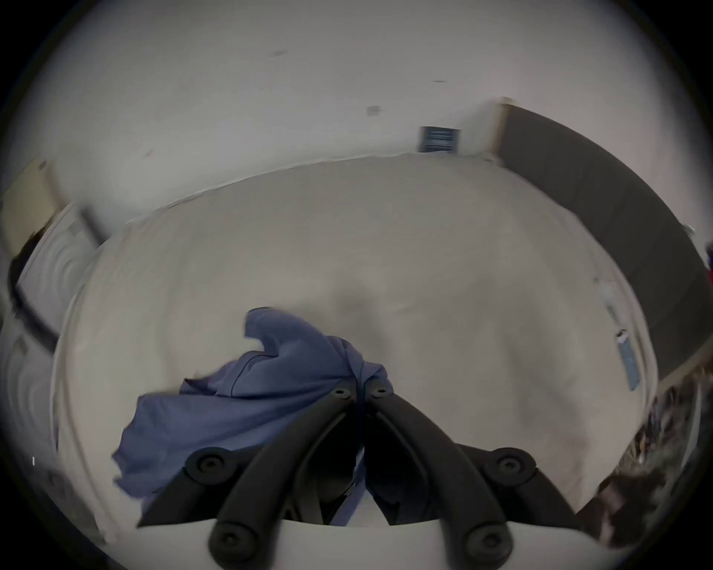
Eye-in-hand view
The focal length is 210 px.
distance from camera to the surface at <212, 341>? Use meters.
Depth: 0.251 m.
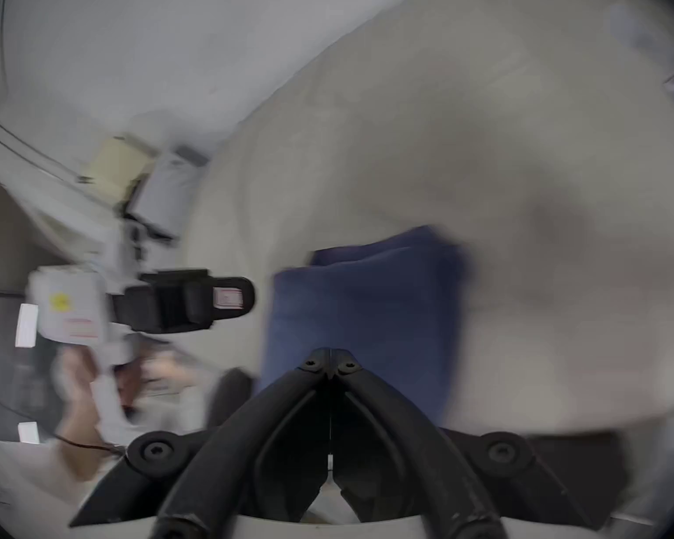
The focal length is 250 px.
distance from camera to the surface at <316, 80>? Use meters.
Depth: 0.576 m.
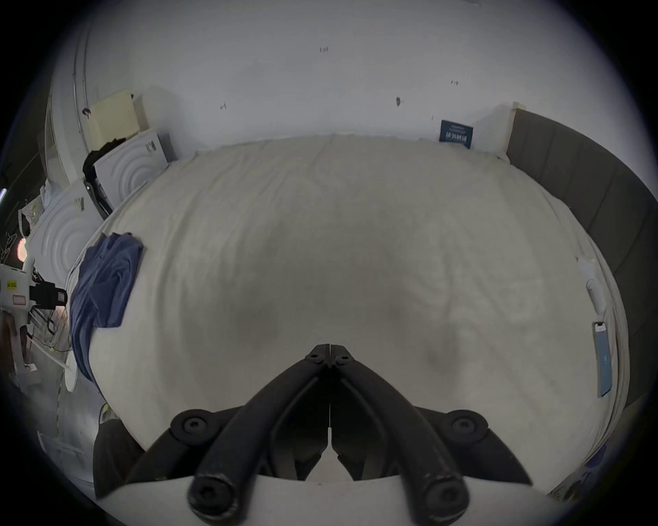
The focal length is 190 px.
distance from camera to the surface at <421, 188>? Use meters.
Depth: 0.350 m.
